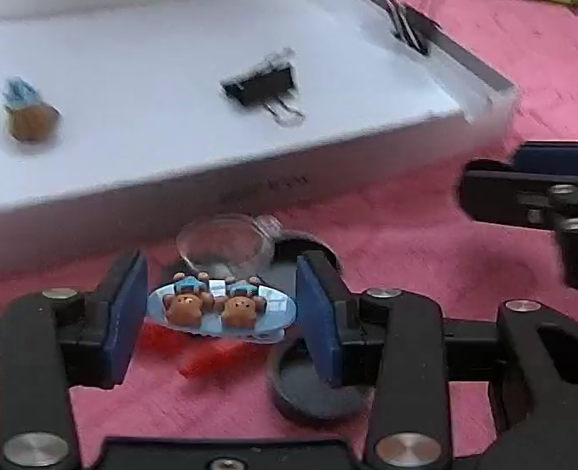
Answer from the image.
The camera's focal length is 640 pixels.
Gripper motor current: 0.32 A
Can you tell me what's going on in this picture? A robot gripper holds a small light-blue oval piece decorated with two brown bear figures above a pink cloth, with small containers below and a white tray holding a black binder clip behind it.
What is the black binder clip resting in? The binder clip is in the white tray.
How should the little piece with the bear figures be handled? Grip it gently by its two ends so the raised bears aren't damaged.
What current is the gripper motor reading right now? The gripper motor current is 0.32 A.
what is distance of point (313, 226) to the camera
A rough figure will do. 266 mm
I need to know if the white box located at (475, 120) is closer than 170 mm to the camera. Nope
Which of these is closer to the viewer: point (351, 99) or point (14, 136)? Point (14, 136)
